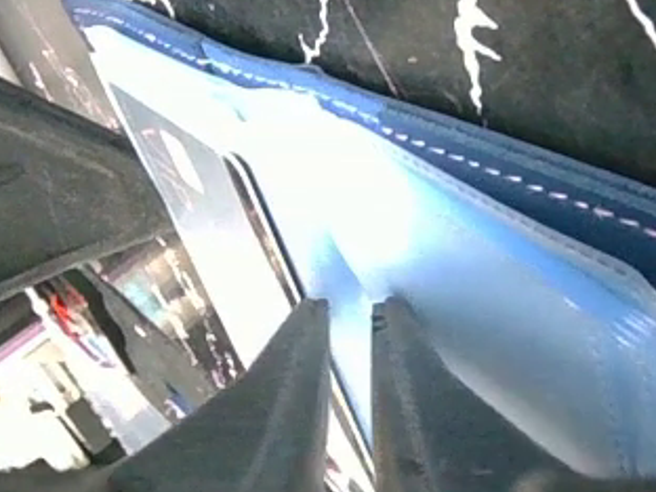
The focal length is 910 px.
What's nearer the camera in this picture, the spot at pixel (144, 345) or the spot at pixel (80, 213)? For the spot at pixel (144, 345) versus the spot at pixel (80, 213), closer to the camera is the spot at pixel (80, 213).
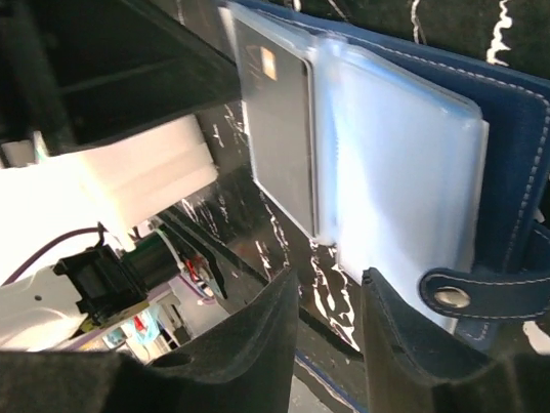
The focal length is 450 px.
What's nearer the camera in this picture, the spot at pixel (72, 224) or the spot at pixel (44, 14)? For the spot at pixel (72, 224) versus the spot at pixel (44, 14), closer to the camera is the spot at pixel (44, 14).
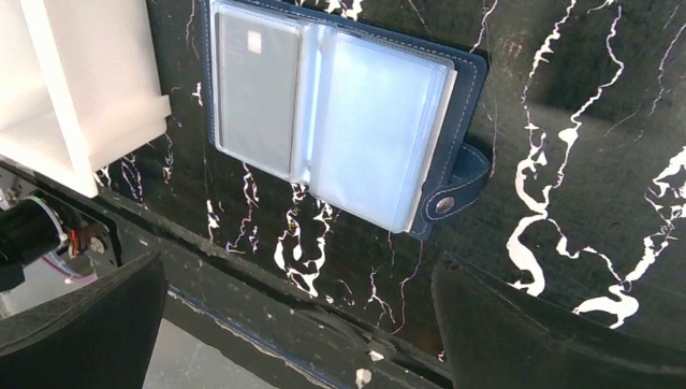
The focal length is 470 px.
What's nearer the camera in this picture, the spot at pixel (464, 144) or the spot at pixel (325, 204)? For the spot at pixel (464, 144) versus the spot at pixel (325, 204), closer to the camera is the spot at pixel (464, 144).
